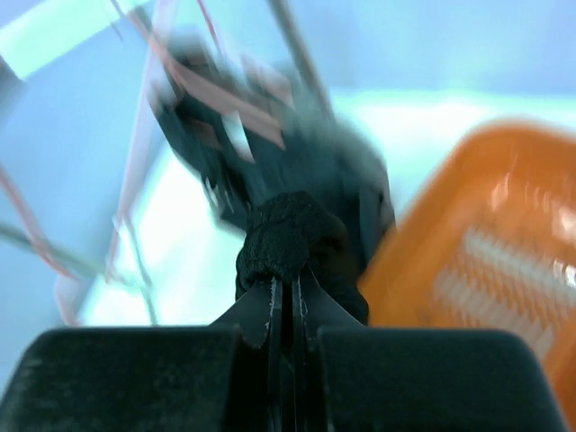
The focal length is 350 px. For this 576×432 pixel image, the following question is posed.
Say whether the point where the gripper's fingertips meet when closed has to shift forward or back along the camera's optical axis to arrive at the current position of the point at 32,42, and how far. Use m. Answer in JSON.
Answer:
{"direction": "forward", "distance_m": 0.188}

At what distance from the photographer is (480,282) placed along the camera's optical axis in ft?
1.86

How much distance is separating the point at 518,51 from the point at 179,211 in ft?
2.55

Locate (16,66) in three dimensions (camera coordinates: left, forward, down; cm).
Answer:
(27.0, 34.2, -15.1)

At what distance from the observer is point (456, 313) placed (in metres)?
0.56

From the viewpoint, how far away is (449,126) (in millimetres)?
730

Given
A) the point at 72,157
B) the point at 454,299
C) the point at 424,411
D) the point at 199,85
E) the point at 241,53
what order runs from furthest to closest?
the point at 241,53 → the point at 72,157 → the point at 454,299 → the point at 199,85 → the point at 424,411

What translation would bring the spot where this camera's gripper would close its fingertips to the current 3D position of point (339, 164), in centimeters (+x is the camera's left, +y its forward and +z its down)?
(-5.9, 27.3, -8.6)

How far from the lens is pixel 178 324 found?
73.7 centimetres

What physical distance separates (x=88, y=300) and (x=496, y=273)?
0.87 meters

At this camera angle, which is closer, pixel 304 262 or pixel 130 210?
pixel 304 262

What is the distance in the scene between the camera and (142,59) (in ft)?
2.85

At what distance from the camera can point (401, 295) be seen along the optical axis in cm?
58.9

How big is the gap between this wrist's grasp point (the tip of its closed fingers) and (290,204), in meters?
0.03

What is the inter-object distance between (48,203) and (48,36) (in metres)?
0.49

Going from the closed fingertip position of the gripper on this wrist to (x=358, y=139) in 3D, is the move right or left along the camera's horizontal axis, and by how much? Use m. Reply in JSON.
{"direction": "right", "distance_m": 0.079}

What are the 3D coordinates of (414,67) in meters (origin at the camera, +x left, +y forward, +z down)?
(-0.248, 0.707, -0.309)

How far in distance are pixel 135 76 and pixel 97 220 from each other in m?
0.36

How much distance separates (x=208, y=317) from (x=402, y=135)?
56.1 cm

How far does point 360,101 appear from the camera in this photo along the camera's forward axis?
84.1cm

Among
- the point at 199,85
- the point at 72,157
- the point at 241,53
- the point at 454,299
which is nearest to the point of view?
the point at 199,85

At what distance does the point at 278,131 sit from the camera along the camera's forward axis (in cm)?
44.4

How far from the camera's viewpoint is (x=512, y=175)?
56.9 centimetres

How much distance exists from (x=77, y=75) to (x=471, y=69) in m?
0.80

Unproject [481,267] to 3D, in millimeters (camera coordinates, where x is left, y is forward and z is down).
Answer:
(-311, 575, 79)

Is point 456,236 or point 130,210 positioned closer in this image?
point 456,236

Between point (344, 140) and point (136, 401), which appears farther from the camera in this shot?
point (344, 140)
